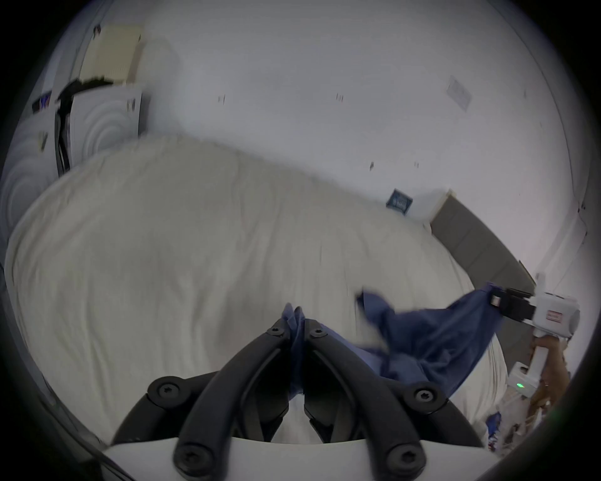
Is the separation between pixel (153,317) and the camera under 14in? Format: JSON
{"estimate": true}
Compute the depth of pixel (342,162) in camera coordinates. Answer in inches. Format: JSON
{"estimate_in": 38.0}
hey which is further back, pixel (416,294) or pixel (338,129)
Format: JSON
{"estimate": "pixel (338,129)"}
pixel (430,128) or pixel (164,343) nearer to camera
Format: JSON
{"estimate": "pixel (164,343)"}
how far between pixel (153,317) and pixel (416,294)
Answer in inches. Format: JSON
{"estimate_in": 25.6}
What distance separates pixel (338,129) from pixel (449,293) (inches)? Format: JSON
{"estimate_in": 38.1}
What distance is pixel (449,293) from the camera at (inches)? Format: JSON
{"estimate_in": 20.7}
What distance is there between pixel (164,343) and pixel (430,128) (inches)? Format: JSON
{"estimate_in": 56.2}
